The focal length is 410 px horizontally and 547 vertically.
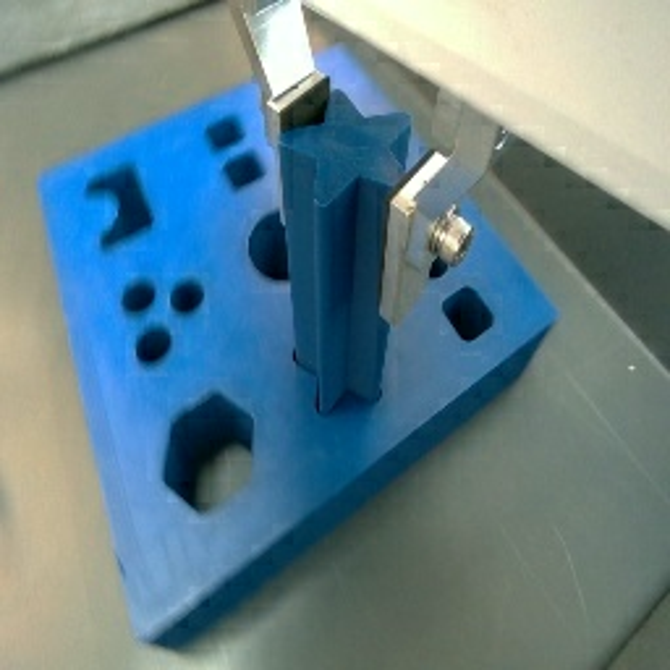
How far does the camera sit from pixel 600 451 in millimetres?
237

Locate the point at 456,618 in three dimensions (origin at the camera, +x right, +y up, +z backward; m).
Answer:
(0.064, -0.106, -0.202)

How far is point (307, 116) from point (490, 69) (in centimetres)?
6.8

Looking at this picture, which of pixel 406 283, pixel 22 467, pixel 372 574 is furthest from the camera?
pixel 22 467

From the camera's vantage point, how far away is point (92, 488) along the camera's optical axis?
22.6 cm

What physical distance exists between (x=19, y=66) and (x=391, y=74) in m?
0.352

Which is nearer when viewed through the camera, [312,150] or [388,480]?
[312,150]

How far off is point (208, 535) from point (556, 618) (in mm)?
173

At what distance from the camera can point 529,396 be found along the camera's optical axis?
9.89 inches

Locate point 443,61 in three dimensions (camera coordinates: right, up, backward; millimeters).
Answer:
(23, 41, -80)

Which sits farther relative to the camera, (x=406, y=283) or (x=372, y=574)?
(x=372, y=574)

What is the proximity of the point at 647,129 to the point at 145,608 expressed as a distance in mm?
186

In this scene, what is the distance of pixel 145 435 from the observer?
0.617ft

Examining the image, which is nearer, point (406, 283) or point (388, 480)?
point (406, 283)

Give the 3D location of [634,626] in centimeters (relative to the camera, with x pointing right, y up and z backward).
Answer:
(15.2, -10.9, -20.1)

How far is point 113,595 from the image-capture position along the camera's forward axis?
20.4 cm

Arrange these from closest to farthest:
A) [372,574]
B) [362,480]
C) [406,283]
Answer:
[406,283] < [362,480] < [372,574]

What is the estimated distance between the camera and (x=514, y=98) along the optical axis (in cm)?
7.4

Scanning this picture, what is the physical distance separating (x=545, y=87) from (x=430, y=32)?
0.025m

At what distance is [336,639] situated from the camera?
0.198 metres

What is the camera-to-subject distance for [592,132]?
6.8 centimetres

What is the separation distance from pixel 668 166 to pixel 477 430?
193mm

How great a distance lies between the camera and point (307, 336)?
0.167m
